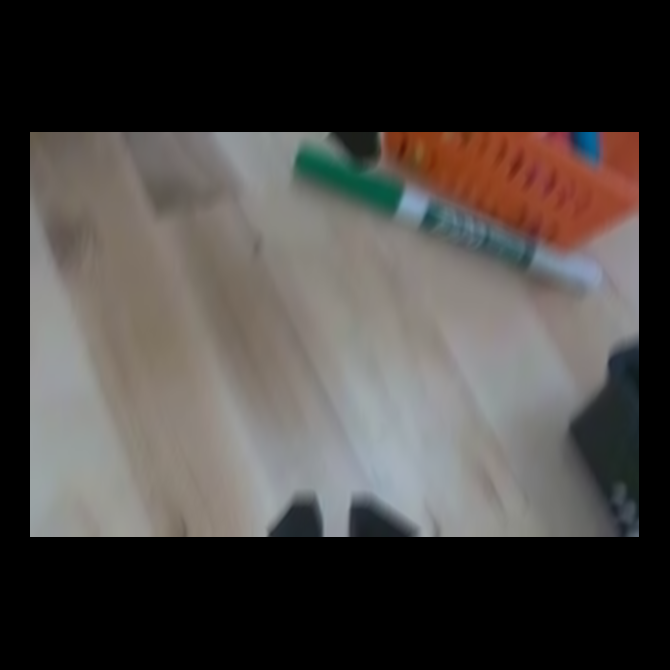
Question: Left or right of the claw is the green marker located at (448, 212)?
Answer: Right.

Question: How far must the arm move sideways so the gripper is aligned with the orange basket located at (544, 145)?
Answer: 7.9 cm right.

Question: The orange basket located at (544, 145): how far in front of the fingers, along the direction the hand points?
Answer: Roughly 12.1 cm.

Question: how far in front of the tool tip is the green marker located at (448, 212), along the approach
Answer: Roughly 16.3 cm.

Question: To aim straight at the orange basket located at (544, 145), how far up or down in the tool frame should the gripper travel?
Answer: 7.3 cm up.

